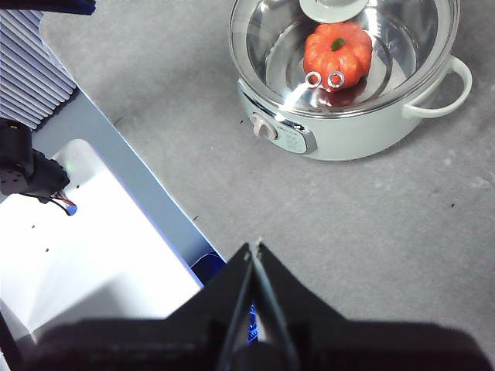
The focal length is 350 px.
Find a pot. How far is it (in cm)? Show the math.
Location: (348, 115)
Opposite edges: (237, 80), (472, 80)
Size in pixels = 472 - 237 = 235 px
Physical size ~ 23.8 cm
Depth = focal length * physical size / size in pixels = 350 * 23.8 / 235 = 35.4 cm
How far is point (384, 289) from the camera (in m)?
0.407
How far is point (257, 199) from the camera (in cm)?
47.7
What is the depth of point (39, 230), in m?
0.533
